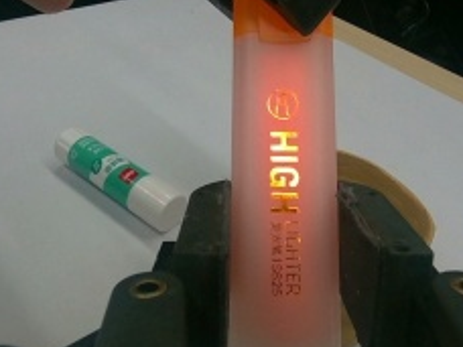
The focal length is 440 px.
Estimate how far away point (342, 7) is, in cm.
149.4
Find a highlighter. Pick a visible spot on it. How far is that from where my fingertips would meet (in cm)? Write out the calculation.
Where the fingertips would meet: pixel (279, 217), depth ≈ 11.2 cm
Highlighter: pixel (285, 305), depth ≈ 8.7 cm
Ahead = object depth - fingertip depth = 8.7 - 11.2 = -2.5 cm
Right of the fingertips ≈ -0.1 cm
Down from the fingertips ≈ 1.6 cm
Distance = sqrt(ahead^2 + right^2 + down^2) = sqrt((-2.5)^2 + (-0.1)^2 + 1.6^2) = 3.0 cm
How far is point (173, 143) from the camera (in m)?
0.330
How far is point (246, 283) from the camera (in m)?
0.088
